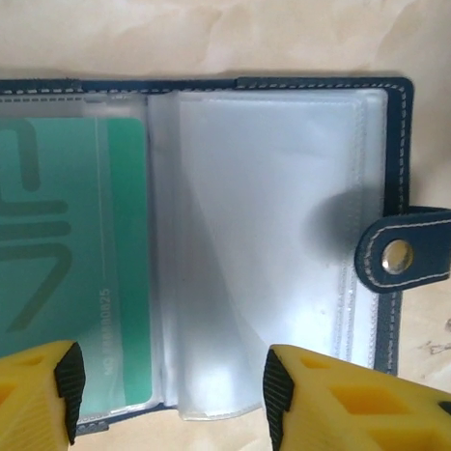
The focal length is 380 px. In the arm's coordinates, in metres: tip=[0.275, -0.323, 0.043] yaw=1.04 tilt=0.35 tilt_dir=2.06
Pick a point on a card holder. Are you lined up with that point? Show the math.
Card holder: at (180, 226)
Going straight down, the gripper lands at: (160, 325)
Gap right in the image ≈ 0.006 m
Gap up in the image ≈ 0.030 m
Image right, in the arm's axes = (cos(yaw), sin(yaw)) = (cos(1.04), sin(1.04)) = (0.506, 0.862)
Image up, in the arm's axes = (-sin(yaw), cos(yaw)) = (-0.862, 0.506)
Move = gap right × image right + gap up × image up = 0.006 × (0.506, 0.862) + 0.030 × (-0.862, 0.506) = (-0.023, 0.020) m
Goal = tip + move = (0.275, -0.323) + (-0.023, 0.020) = (0.252, -0.303) m
Length of the move = √((-0.023)² + 0.020²) = 0.030 m
Lined up (within 0.02 m)? 0.030 ≥ 0.02, so no
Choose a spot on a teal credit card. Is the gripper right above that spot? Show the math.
Teal credit card: at (38, 199)
Going straight down, the gripper lands at: (160, 325)
Gap right in the image ≈ -0.033 m
Gap up in the image ≈ 0.039 m
Image right, in the arm's axes = (cos(yaw), sin(yaw)) = (cos(1.04), sin(1.04)) = (0.506, 0.862)
Image up, in the arm's axes = (-sin(yaw), cos(yaw)) = (-0.862, 0.506)
Move = gap right × image right + gap up × image up = -0.033 × (0.506, 0.862) + 0.039 × (-0.862, 0.506) = (-0.050, -0.009) m
Goal = tip + move = (0.275, -0.323) + (-0.050, -0.009) = (0.225, -0.332) m
Length of the move = √((-0.050)² + (-0.009)²) = 0.051 m
Lined up (within 0.02 m)? 0.051 ≥ 0.02, so no
